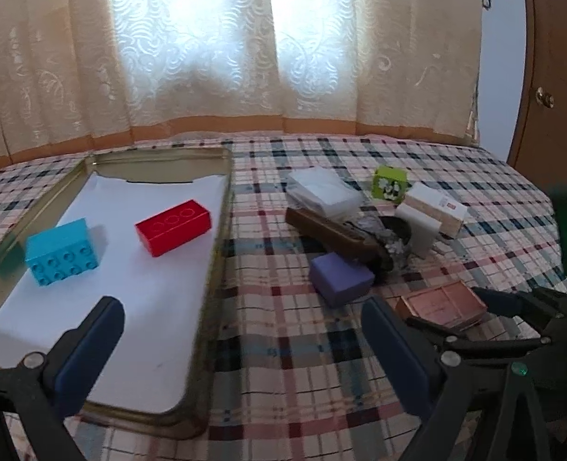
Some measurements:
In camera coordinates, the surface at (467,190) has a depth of 15.3 inches.
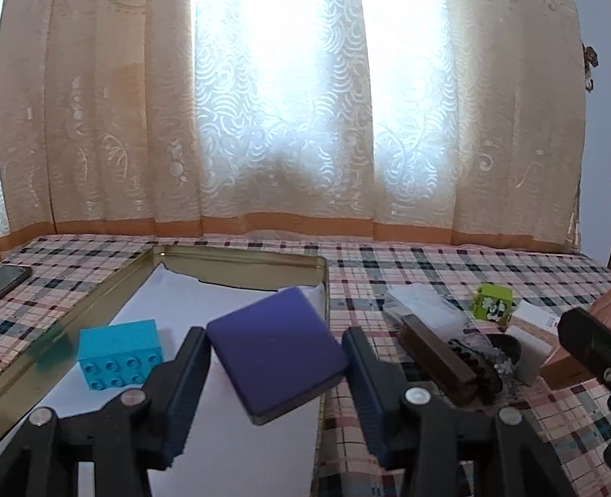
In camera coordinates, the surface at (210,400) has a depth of 7.9 inches.
